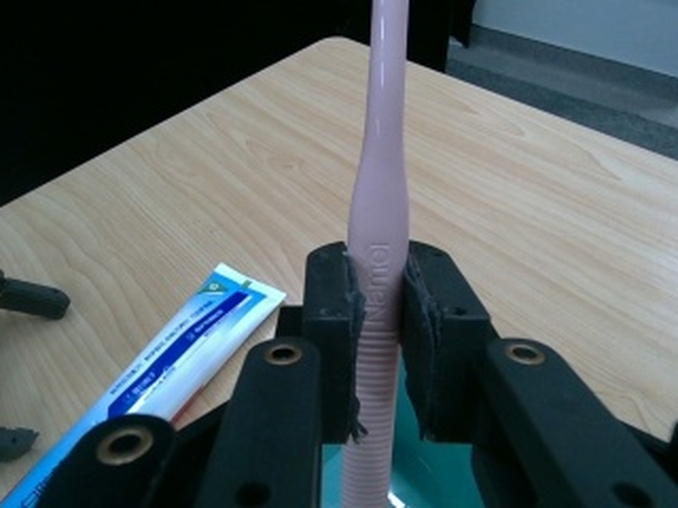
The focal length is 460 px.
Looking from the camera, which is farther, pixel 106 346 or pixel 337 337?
pixel 106 346

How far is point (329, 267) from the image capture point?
0.299ft

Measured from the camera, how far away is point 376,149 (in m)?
0.091

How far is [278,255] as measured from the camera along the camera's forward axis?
337 mm

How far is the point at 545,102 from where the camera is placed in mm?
1454

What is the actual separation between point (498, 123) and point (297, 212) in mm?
199

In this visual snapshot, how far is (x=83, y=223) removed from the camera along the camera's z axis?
1.270 ft

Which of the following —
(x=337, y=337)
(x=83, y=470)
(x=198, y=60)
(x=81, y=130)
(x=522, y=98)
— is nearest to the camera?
(x=83, y=470)

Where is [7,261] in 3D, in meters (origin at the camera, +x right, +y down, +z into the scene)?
(-0.269, 0.006, 0.367)

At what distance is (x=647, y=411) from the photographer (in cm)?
23.8

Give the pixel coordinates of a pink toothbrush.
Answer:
(378, 191)

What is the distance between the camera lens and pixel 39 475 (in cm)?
21.7

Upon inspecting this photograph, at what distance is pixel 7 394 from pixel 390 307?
11.96 inches

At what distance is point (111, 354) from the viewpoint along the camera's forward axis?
29.8 centimetres

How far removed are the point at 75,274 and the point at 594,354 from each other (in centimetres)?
36.1

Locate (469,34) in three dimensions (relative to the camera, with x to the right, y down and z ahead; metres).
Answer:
(0.493, -0.831, 1.739)

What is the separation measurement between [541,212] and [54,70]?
2.043ft

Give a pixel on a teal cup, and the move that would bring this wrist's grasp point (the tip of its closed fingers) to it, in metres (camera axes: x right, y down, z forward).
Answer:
(426, 468), offset (0.035, 0.097, 0.109)

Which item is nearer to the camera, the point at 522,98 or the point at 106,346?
the point at 106,346
